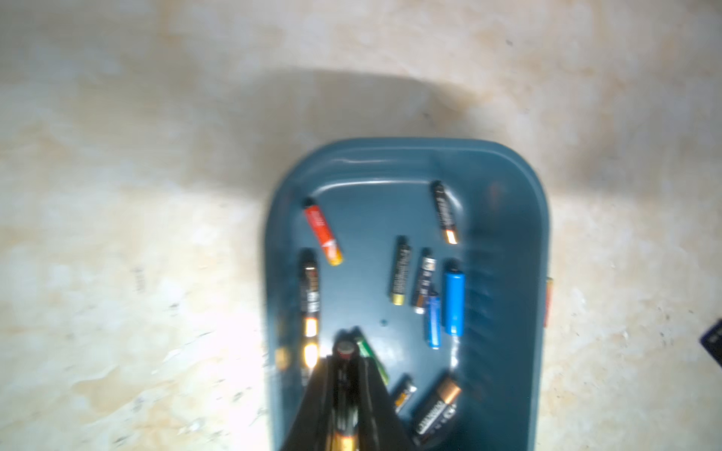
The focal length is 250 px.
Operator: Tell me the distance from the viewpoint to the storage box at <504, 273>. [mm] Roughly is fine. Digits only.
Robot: 178
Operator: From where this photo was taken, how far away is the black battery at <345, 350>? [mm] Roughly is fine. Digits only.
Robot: 90
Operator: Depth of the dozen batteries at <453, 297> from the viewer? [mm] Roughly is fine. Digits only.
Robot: 201
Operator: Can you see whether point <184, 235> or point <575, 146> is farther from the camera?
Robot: point <575, 146>
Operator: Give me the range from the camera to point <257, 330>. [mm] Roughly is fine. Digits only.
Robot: 187
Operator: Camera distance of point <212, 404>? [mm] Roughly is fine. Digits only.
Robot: 187
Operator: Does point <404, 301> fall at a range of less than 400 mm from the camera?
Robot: yep
